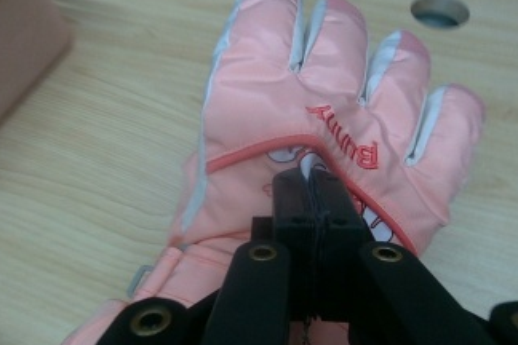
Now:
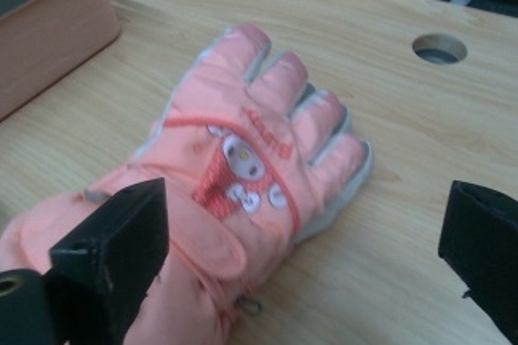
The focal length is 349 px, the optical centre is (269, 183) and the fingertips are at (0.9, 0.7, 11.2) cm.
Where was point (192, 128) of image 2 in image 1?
[248, 163]
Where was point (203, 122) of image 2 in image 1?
[261, 149]
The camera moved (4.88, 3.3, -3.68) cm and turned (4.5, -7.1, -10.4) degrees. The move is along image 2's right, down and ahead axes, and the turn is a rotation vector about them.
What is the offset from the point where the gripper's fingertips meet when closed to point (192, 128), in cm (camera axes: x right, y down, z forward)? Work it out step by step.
In image 1: (248, 163)
Lens distortion: small
Without the rotation = (248, 163) rotated by (-4.5, 7.1, 10.4) degrees = (293, 191)
Parallax in x = 293 - 192 = 101 px
Pixels from centre = 293 - 269 = 24 px
Depth = (focal length × move right - pixels from centre × move ahead) / parallax = (349 × 4.88 - 24 × (-3.68)) / 101 = (1703.12 - (-88.32)) / 101 = 1791.44 / 101 = 17.7 cm
Right of the camera = (x - centre x) × depth / focal length = (192 - 269) × 17.7 / 349 = -3.9 cm
Down from the camera = (y - centre y) × depth / focal length = (128 - 183) × 17.7 / 349 = -2.8 cm
Offset = (right, down, depth) - fingertips = (-3.9, -2.8, 17.7) - (0.9, 0.7, 11.2) = (-4.8, -3.5, 6.5) cm
Would closing now pinch that exact spot? no
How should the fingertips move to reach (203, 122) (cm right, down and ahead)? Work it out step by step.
In image 1: (261, 149)
Lens distortion: small
Without the rotation = (261, 149) rotated by (-4.5, 7.1, 10.4) degrees = (308, 179)
Parallax in x = 308 - 203 = 105 px
Pixels from centre = 308 - 269 = 39 px
Depth = (focal length × move right - pixels from centre × move ahead) / parallax = (349 × 4.88 - 39 × (-3.68)) / 105 = (1703.12 - (-143.52)) / 105 = 1846.64 / 105 = 17.6 cm
Right of the camera = (x - centre x) × depth / focal length = (203 - 269) × 17.6 / 349 = -3.3 cm
Down from the camera = (y - centre y) × depth / focal length = (122 - 183) × 17.6 / 349 = -3.1 cm
Offset = (right, down, depth) - fingertips = (-3.3, -3.1, 17.6) - (0.9, 0.7, 11.2) = (-4.2, -3.8, 6.4) cm
Would closing now pinch that exact spot? no
